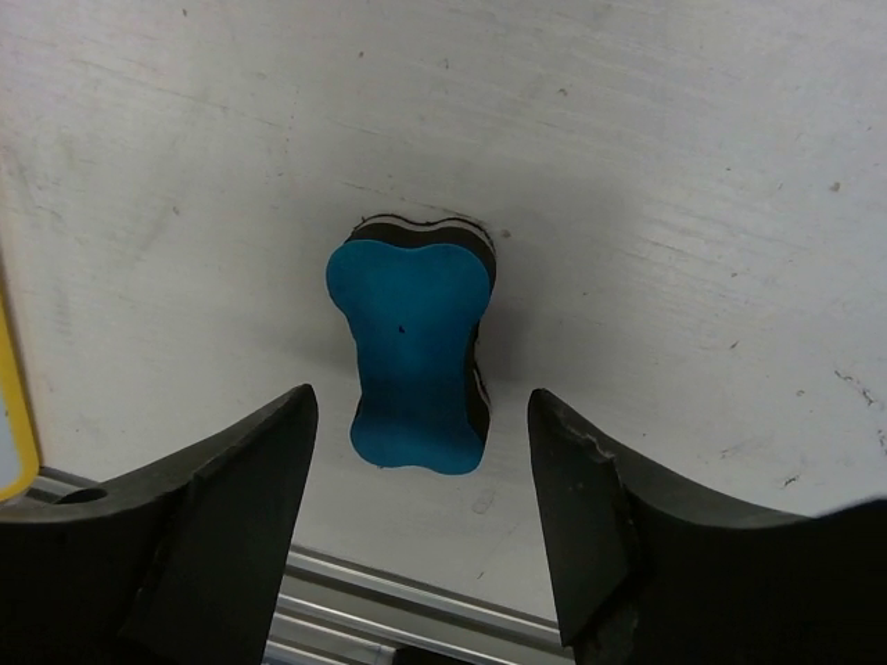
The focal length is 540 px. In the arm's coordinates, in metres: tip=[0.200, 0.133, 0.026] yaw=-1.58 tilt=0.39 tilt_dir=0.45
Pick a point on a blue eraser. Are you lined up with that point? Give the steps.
Blue eraser: at (410, 284)
Where the gripper would land: (420, 401)
Gap right in the image ≈ 0.000 m
Gap up in the image ≈ 0.037 m
Image right, in the arm's axes = (cos(yaw), sin(yaw)) = (cos(-1.58), sin(-1.58)) = (-0.009, -1.000)
Image up, in the arm's axes = (-sin(yaw), cos(yaw)) = (1.000, -0.009)
Move = gap right × image right + gap up × image up = 0.000 × (-0.009, -1.000) + 0.037 × (1.000, -0.009) = (0.037, 0.000) m
New position = tip + move = (0.200, 0.133) + (0.037, 0.000) = (0.237, 0.133) m
Length of the move = √(0.037² + 0.000²) = 0.037 m
Lined up (within 0.02 m)? 0.037 ≥ 0.02, so no
